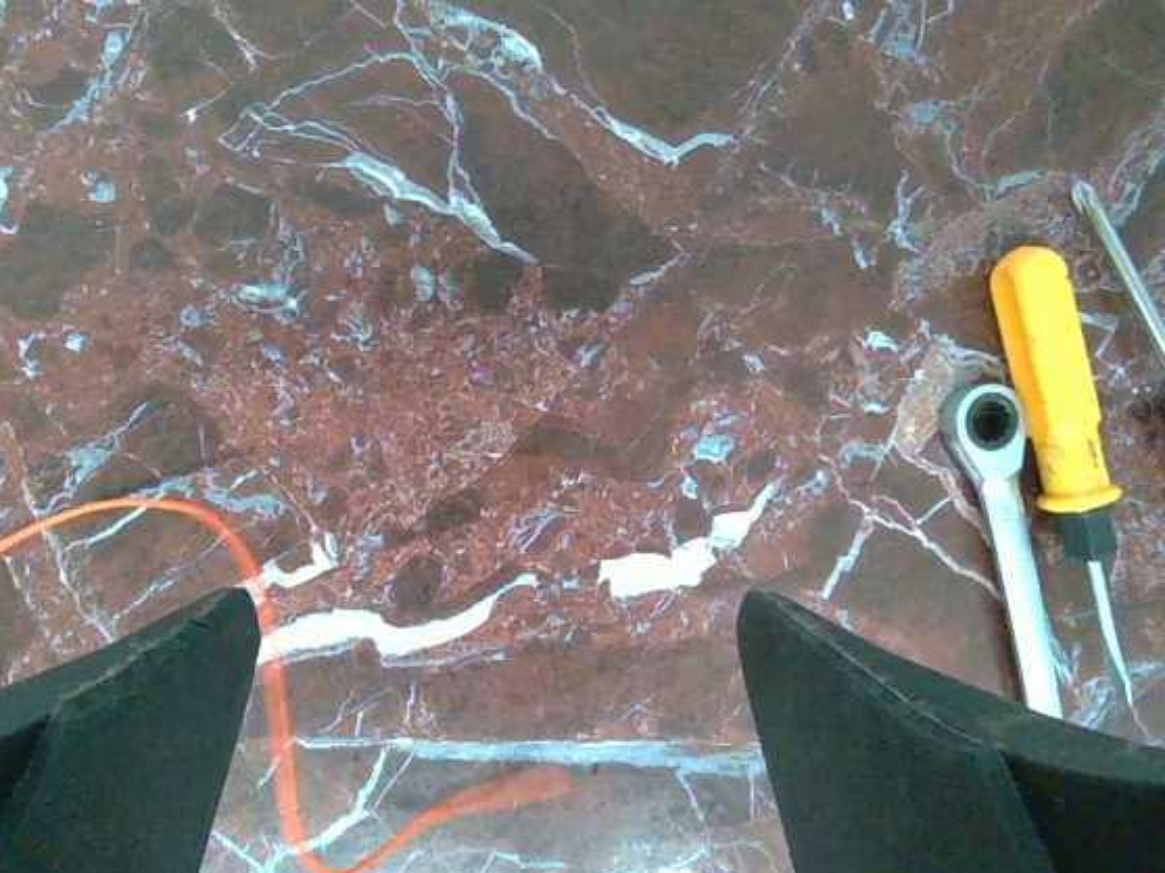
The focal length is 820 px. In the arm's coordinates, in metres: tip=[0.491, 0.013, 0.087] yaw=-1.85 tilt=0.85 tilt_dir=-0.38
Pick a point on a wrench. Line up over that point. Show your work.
Wrench: at (982, 416)
Where the gripper would land: (454, 565)
Offset right in the picture ~ 0.149 m
Offset up in the picture ~ 0.040 m
Picture right, in the arm's axes = (cos(yaw), sin(yaw)) = (cos(-1.85), sin(-1.85)) = (-0.276, -0.961)
Picture up, in the arm's axes = (-sin(yaw), cos(yaw)) = (0.961, -0.276)
Move = offset right * picture right + offset up * picture up = 0.149 * (-0.276, -0.961) + 0.040 * (0.961, -0.276) = (-0.003, -0.154) m
New position = tip + move = (0.491, 0.013) + (-0.003, -0.154) = (0.488, -0.141) m
Distance to move = sqrt((-0.003)**2 + (-0.154)**2) = 0.154 m
Lined up to begin with (within 0.02 m)? 0.154 >= 0.02, so no
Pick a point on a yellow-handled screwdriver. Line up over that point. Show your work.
Yellow-handled screwdriver: at (1028, 282)
Where the gripper would land: (454, 565)
Offset right in the picture ~ 0.154 m
Offset up in the picture ~ 0.074 m
Picture right, in the arm's axes = (cos(yaw), sin(yaw)) = (cos(-1.85), sin(-1.85)) = (-0.276, -0.961)
Picture up, in the arm's axes = (-sin(yaw), cos(yaw)) = (0.961, -0.276)
Move = offset right * picture right + offset up * picture up = 0.154 * (-0.276, -0.961) + 0.074 * (0.961, -0.276) = (0.029, -0.168) m
New position = tip + move = (0.491, 0.013) + (0.029, -0.168) = (0.520, -0.155) m
Distance to move = sqrt(0.029**2 + (-0.168)**2) = 0.170 m
Lined up to begin with (within 0.02 m)? 0.170 >= 0.02, so no
